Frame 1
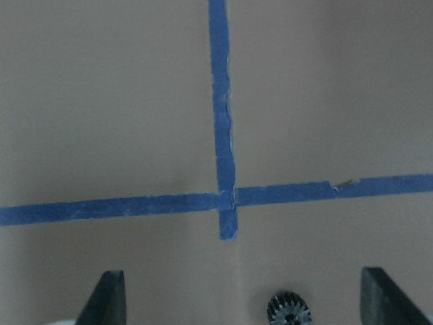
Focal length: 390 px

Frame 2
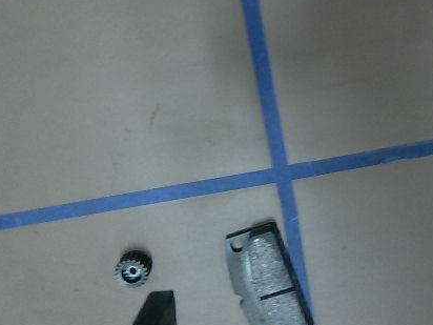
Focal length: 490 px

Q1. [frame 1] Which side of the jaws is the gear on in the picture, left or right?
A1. Right

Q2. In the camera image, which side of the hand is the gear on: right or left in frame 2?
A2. Left

